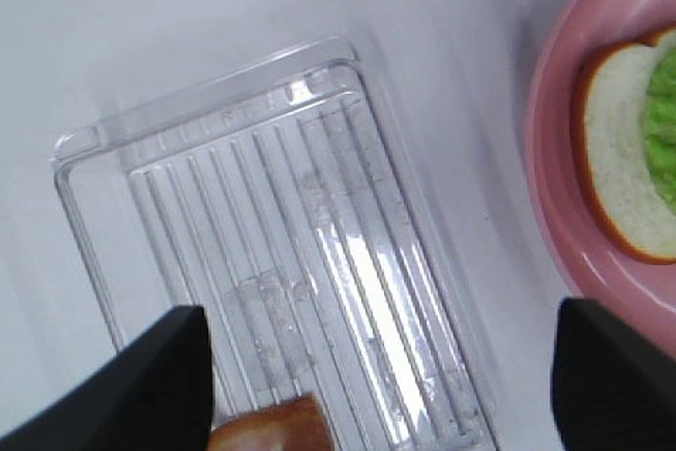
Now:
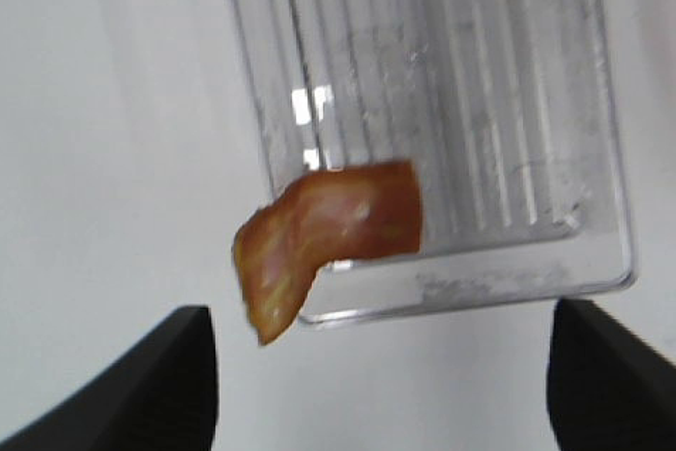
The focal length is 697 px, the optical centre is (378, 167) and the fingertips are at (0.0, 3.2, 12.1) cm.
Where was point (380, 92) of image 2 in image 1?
[273, 332]
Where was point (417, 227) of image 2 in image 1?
out of view
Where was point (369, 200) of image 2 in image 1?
[280, 441]
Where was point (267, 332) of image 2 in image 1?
out of view
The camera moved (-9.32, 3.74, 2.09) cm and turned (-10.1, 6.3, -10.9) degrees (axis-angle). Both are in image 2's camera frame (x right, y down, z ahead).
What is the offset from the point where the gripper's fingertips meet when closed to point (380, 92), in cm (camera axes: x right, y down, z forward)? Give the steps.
Match in image 1: (273, 332)
Lens distortion: small
Corrected for the turn = (273, 332) rotated by (10.1, -6.3, 10.9) degrees = (179, 179)
Disparity in x = 179 - 380 = -201 px
Pixels from centre = 179 - 378 = -199 px
Depth = (focal length * move right - pixels from centre * move ahead) / disparity = (697 * (-9.32) - (-199) * 2.09) / (-201) = (-6496.04 - (-415.91)) / (-201) = -6080.13 / (-201) = 30.2 cm
Right of the camera = (x - centre x) * depth / focal length = (380 - 378) * 30.2 / 697 = 0.1 cm
Down from the camera = (y - centre y) * depth / focal length = (92 - 167) * 30.2 / 697 = -3.2 cm
From the fingertips = (right, down, depth) - fingertips = (0.1, -3.2, 30.2) - (0.0, 3.2, 12.1) = (0.1, -6.4, 18.1) cm
Would closing now pinch that exact spot? no
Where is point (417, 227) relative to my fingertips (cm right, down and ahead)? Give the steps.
Match in image 1: out of view, so can't triangulate
Depth ≈ 30.5 cm
Right of the camera = (x - centre x) * depth / focal length = (417 - 378) * 30.5 / 697 = 1.7 cm
Down from the camera = (y - centre y) * depth / focal length = (227 - 167) * 30.5 / 697 = 2.6 cm
From the fingertips = (right, down, depth) - fingertips = (1.7, 2.6, 30.5) - (0.0, 3.2, 12.1) = (1.7, -0.6, 18.4) cm
Would closing now pinch that exact spot? no
